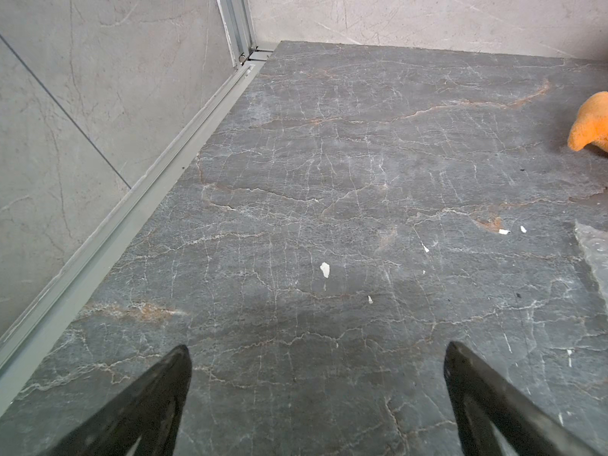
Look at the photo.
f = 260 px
Find the distance between the spot at pixel (121, 256) and the camera. Answer: About 19.9 centimetres from the camera.
So how much further back is the spot at pixel (398, 309) than the spot at pixel (135, 430), then? Answer: Just about 8.1 centimetres.
20 centimetres: is the spot at pixel (295, 41) farther than that from the camera? Write 1 for yes and 0 for no. Answer: 1
What's the distance from my viewpoint to the spot at pixel (552, 266)? Answer: The spot at pixel (552, 266) sits about 15.6 centimetres away.
I want to know how far the spot at pixel (415, 425) is from the camera. Answer: Looks like 12.3 centimetres.
